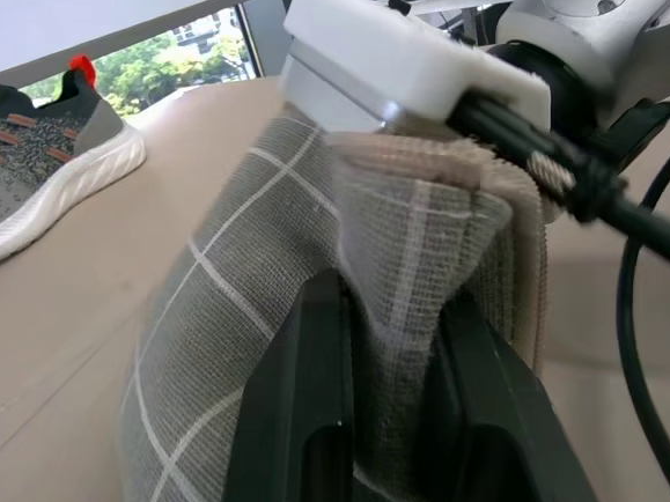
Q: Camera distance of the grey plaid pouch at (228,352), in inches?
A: 3.7 in
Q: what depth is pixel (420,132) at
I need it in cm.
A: 8.3 cm
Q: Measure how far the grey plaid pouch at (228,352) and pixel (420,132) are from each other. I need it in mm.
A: 58 mm
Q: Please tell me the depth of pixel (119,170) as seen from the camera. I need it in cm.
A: 43.8 cm
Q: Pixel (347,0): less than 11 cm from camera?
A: Yes
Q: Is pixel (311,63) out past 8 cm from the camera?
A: Yes
